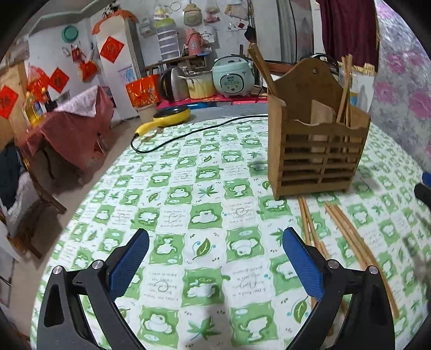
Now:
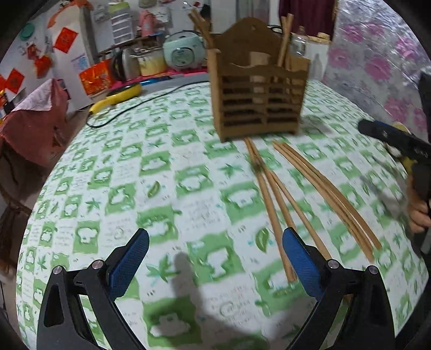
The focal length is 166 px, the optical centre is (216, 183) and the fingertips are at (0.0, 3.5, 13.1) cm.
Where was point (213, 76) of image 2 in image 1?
[276, 130]
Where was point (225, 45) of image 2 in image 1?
[286, 91]
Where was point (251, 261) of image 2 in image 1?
[286, 330]
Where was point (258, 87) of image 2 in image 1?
[320, 146]
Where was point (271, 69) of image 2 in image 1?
[334, 128]
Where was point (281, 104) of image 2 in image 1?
[338, 164]
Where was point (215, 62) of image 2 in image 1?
[279, 117]
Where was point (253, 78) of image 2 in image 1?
[315, 137]
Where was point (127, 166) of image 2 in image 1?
[176, 212]
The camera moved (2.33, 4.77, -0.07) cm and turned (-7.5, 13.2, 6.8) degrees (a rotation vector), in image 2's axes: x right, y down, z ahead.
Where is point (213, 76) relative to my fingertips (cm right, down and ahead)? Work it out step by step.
Match in image 1: (276, 130)
Lens distortion: too large to triangulate
Estimated depth ≈ 19.5 cm
Right of the camera ≈ -0.4 cm
Down from the camera ≈ -14.8 cm
Offset = (right, down, depth) - fingertips = (-0.4, -14.8, 19.5) - (0.0, 3.5, 13.1) = (-0.4, -18.3, 6.4) cm
Is that point where the fingertips would close? no
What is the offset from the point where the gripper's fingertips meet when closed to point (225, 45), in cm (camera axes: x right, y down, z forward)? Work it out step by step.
Match in image 1: (286, 91)
Lens distortion: too large to triangulate
Estimated depth ≈ 18.4 cm
Right of the camera ≈ 1.4 cm
Down from the camera ≈ -20.7 cm
Offset = (right, down, depth) - fingertips = (1.4, -20.7, 18.4) - (0.0, 3.5, 13.1) = (1.4, -24.2, 5.3) cm
Is that point where the fingertips would close? no
